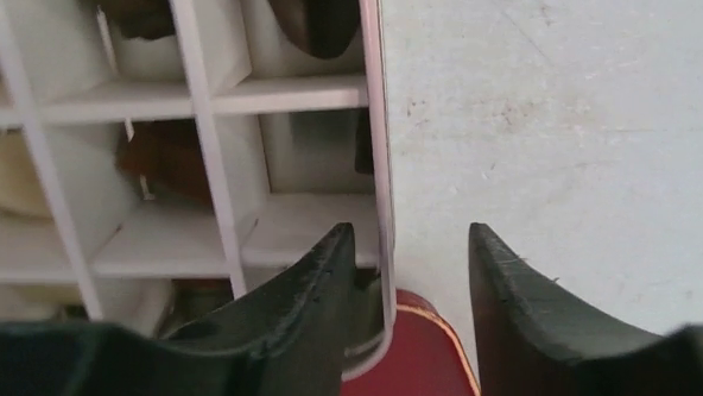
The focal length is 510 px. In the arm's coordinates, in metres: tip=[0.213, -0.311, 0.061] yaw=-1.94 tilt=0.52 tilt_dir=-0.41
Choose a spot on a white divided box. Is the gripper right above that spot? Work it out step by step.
White divided box: at (70, 81)
Spot straight below the gripper: (408, 168)
Error right in the image ≈ -0.096 m
Error up in the image ≈ 0.043 m
Image right, in the arm's axes = (cos(yaw), sin(yaw)) = (cos(-1.94), sin(-1.94)) = (-0.361, -0.933)
Image up, in the arm's axes = (-sin(yaw), cos(yaw)) = (0.933, -0.361)
Move = error right · image right + error up · image up = -0.096 · (-0.361, -0.933) + 0.043 · (0.933, -0.361) = (0.075, 0.074) m
Goal = tip + move = (0.213, -0.311) + (0.075, 0.074) = (0.288, -0.237) m
Distance to move = √(0.075² + 0.074²) = 0.105 m
Lined up (within 0.02 m)? 0.105 ≥ 0.02, so no
